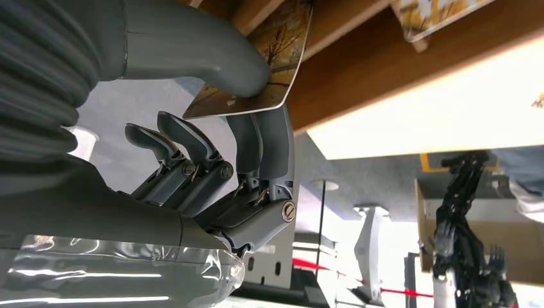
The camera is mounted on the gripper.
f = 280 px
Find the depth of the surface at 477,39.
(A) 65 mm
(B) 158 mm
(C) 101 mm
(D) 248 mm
(C) 101 mm

